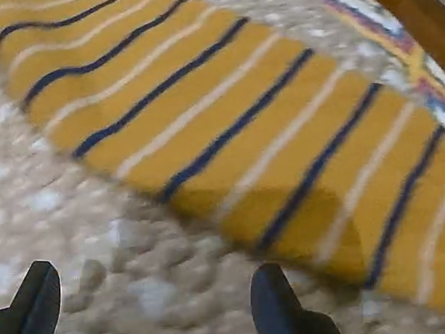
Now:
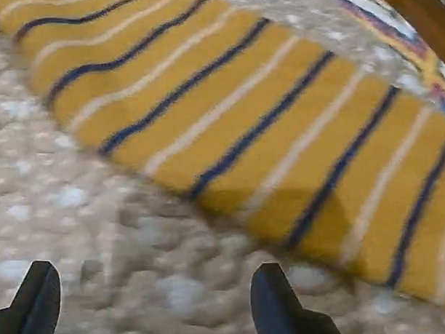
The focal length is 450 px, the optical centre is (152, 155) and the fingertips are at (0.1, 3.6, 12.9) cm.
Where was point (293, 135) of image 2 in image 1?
[271, 134]
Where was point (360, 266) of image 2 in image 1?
[337, 267]
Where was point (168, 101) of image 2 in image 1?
[144, 103]
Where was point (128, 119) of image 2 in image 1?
[103, 122]
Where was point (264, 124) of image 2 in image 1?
[241, 124]
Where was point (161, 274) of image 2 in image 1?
[134, 277]
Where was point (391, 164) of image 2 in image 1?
[372, 161]
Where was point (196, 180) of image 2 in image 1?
[170, 182]
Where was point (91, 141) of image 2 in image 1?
[66, 145]
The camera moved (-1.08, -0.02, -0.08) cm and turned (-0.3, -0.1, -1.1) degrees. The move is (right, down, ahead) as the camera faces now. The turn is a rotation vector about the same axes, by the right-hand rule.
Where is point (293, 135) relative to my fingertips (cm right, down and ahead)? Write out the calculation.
Same point in image 1: (271, 134)
Lens distortion: too large to triangulate
Depth ~ 19.7 cm
Right of the camera ~ 6.4 cm
Down from the camera ~ -0.9 cm
From the fingertips = (right, down, depth) - fingertips = (6.4, -0.9, 19.7) - (0.1, 3.6, 12.9) = (6.3, -4.5, 6.8) cm
Would the fingertips close on that exact spot? no
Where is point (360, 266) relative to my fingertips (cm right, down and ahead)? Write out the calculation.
Same point in image 1: (337, 267)
Lens distortion: too large to triangulate
Depth ~ 15.9 cm
Right of the camera ~ 8.1 cm
Down from the camera ~ 4.3 cm
From the fingertips = (right, down, depth) - fingertips = (8.1, 4.3, 15.9) - (0.1, 3.6, 12.9) = (8.0, 0.7, 3.0) cm
Would the fingertips close on that exact spot? no
